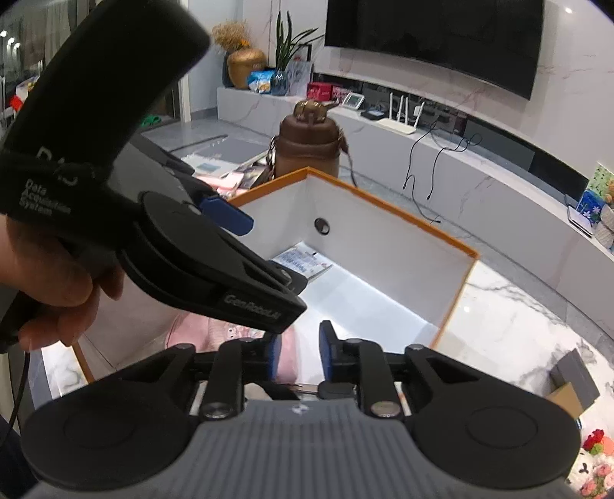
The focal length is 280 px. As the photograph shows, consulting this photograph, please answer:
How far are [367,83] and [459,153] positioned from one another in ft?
2.38

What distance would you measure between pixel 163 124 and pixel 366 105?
1826mm

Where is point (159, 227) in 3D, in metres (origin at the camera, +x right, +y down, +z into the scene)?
(-0.041, -0.009, 0.075)

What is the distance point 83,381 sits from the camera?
0.21m

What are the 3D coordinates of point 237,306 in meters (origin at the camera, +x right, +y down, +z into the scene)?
(-0.023, 0.017, 0.102)

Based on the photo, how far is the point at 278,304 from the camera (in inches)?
4.58

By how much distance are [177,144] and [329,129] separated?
1802mm

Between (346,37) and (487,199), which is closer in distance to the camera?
(487,199)

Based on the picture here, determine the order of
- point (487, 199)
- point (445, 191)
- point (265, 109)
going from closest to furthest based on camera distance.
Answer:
point (487, 199), point (445, 191), point (265, 109)

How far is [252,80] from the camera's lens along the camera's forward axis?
1806mm

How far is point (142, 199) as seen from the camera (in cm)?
7.9

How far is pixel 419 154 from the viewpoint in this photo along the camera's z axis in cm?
118.9

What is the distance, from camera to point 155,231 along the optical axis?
0.07 metres

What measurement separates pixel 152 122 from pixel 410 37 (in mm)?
2270

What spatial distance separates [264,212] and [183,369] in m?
0.24

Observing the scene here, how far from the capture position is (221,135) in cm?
191.6

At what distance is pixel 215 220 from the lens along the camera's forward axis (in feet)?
0.65

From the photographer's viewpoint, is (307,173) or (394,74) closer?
(307,173)

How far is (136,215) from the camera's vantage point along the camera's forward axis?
7.5cm

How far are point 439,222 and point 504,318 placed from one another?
99.9 cm

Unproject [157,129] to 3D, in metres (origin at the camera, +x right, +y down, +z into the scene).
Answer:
(-1.277, -1.144, 2.139)

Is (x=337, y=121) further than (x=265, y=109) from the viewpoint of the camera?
No

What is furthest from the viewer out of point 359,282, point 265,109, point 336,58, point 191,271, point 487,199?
point 265,109
